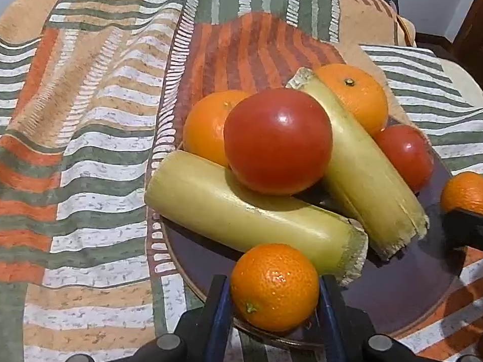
Is the width of the small orange at (274, 281) above 0.015 m? Reply YES or NO.
YES
Roughly how far is the small orange at (274, 281) from the dark round plate at (400, 290) in the actual scene? Tell me briefly.
~0.089 m
What's the distance from my viewpoint to the dark round plate? Tell me briefly.
Roughly 0.157 m from the viewpoint.
